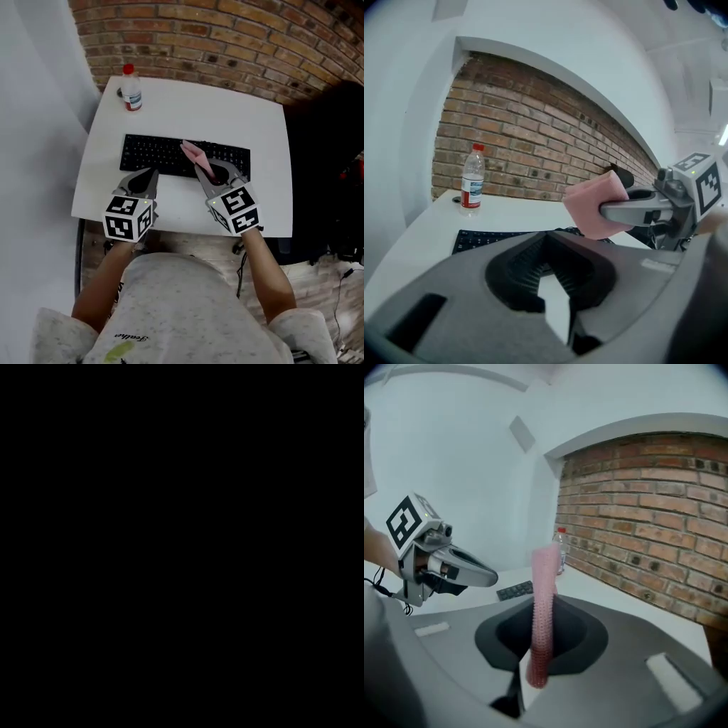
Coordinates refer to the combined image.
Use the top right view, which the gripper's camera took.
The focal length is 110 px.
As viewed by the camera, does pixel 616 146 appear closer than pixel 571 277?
No

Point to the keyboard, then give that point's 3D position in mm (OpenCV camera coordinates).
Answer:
(489, 240), at (-123, 131, 205)

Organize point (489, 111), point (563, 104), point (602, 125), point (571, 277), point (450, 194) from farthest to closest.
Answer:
point (602, 125) → point (563, 104) → point (489, 111) → point (450, 194) → point (571, 277)

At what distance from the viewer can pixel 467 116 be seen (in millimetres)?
372

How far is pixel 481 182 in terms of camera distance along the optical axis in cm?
29.3

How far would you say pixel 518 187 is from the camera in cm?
55.3

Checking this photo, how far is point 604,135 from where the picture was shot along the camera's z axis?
715mm

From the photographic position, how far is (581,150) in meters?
0.66

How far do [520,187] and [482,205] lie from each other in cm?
22.2

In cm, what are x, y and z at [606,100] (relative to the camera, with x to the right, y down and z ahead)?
(35.7, -47.9, 49.4)

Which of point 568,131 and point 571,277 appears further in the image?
point 568,131

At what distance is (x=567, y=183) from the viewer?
2.210 feet

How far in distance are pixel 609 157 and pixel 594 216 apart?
2.641 feet

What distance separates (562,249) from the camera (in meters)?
0.08

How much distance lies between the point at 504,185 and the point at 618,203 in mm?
496

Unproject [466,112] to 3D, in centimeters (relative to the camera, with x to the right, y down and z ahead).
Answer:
(-35.8, -31.5, 36.6)

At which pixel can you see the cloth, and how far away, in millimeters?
(593, 204), 164 millimeters

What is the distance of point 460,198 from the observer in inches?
14.74

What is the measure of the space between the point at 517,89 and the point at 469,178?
48.4 cm
